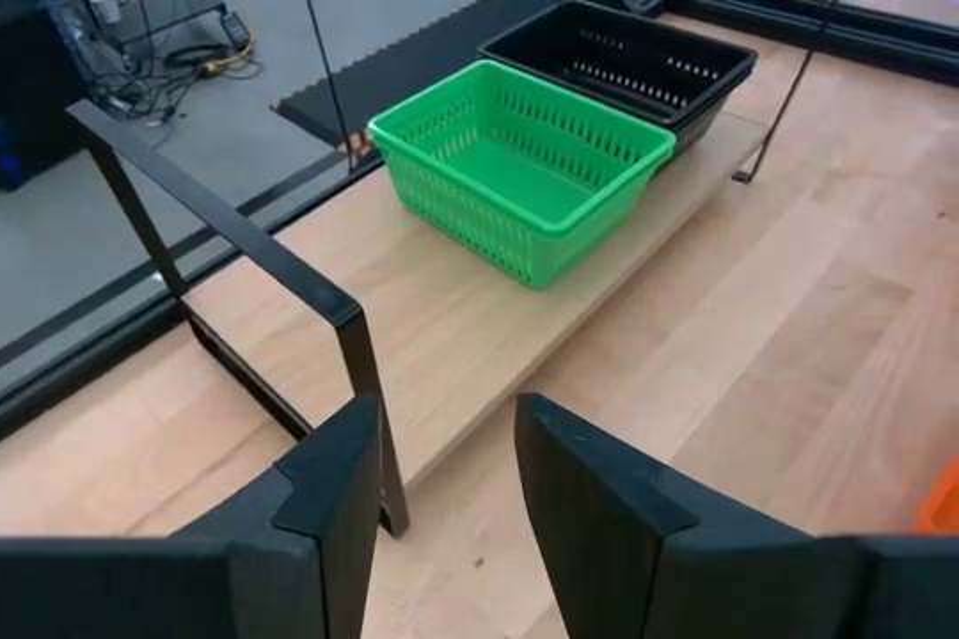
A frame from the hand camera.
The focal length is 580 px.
(1) how far do I still have to push forward to be even with the black frame bar near (109, 141)
A: 9.6 centimetres
B: 16.6 centimetres
Solution: B
(2) How do I reposition the tool tip sideways and up or down so it's aimed at the black frame bar near (109, 141)?
A: 13.6 centimetres to the left / 4.6 centimetres down
B: 13.6 centimetres to the right / 4.6 centimetres down
C: 13.6 centimetres to the right / 4.6 centimetres up
D: 13.6 centimetres to the left / 4.6 centimetres up
Solution: D
(3) Report the distance the black basket near (661, 71) lies ahead of the fingertips along the gripper's heading.
A: 37.4 centimetres
B: 66.8 centimetres
Solution: A
(4) How far ahead of the fingertips is the green basket near (523, 165), measured along the gripper's pointing direction?
A: 10.5 centimetres
B: 33.4 centimetres
C: 5.9 centimetres
D: 18.7 centimetres
Solution: B
(5) Give me the in-plane correction for aiming the gripper at the black basket near (661, 71).
A: 18.9 centimetres to the left / 8.8 centimetres down
B: 18.9 centimetres to the right / 8.8 centimetres up
C: 18.9 centimetres to the right / 8.8 centimetres down
D: 18.9 centimetres to the left / 8.8 centimetres up
Solution: B
(6) Relative to my fingertips, how far to the side is the green basket near (523, 165)?
A: 8.1 centimetres to the right
B: 8.1 centimetres to the left
Solution: A
